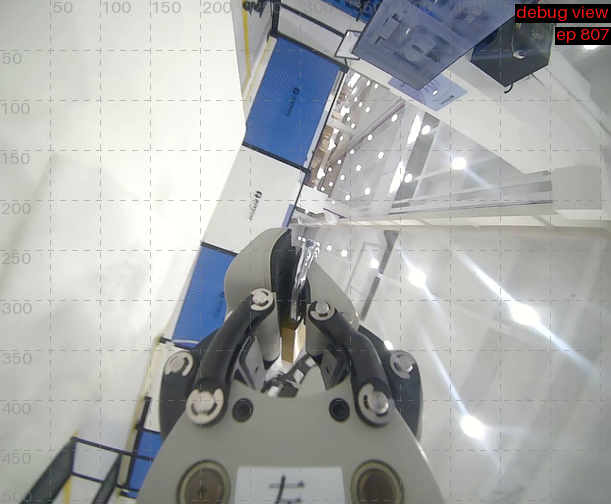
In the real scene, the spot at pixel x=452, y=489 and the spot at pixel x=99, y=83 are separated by 647.9 cm, point to point.
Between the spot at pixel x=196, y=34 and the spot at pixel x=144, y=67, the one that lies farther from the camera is the spot at pixel x=196, y=34.
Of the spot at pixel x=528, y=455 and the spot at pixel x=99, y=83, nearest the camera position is the spot at pixel x=99, y=83.
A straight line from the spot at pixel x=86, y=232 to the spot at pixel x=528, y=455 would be 572.0 cm long.
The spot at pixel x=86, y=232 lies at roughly 17.9 cm from the camera.
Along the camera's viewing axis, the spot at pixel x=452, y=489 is 373.1 cm out.
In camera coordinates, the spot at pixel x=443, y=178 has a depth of 507.7 cm.
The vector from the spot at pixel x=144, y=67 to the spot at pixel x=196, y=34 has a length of 8.8 cm.
